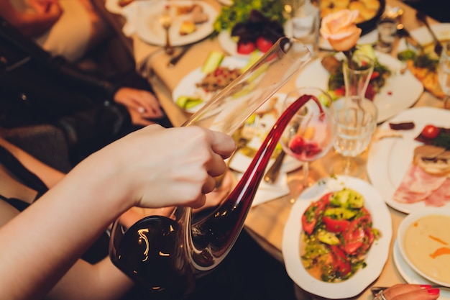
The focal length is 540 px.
(1) Does the wine glass with rose wine at [308, 130] measure less than 5 cm from side to side?
Solution: No.
(2) If I drew a straight line from the white plate at [389, 93] to the wine glass with rose wine at [308, 130], how long would it be? [cm] Leave out the unit.
Solution: 23.4
(3) longest dimension the white plate at [389, 93]
[cm] Leave out the unit.
Solution: 23.5
(4) In this picture, how far from the camera is the wine glass with rose wine at [308, 130]? [cm] Leave out the unit.
Solution: 90.1
